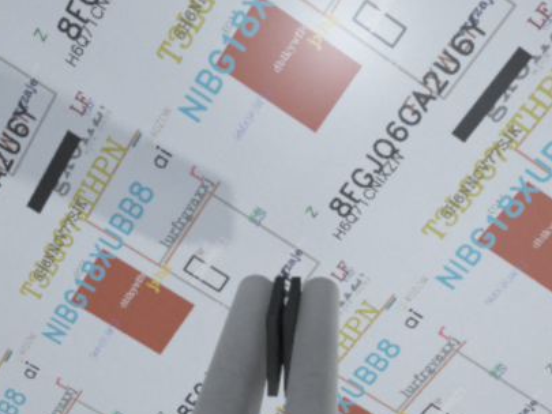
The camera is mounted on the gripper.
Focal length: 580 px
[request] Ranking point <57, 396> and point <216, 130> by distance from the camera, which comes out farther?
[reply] point <57, 396>
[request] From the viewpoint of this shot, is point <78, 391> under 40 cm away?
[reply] yes
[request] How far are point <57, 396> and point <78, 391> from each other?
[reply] roughly 0.6 cm
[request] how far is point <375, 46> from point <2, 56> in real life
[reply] roughly 8.5 cm
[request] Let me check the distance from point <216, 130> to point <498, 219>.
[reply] roughly 6.9 cm
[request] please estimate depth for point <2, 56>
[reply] roughly 13.3 cm
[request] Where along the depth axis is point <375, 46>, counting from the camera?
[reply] roughly 12.2 cm
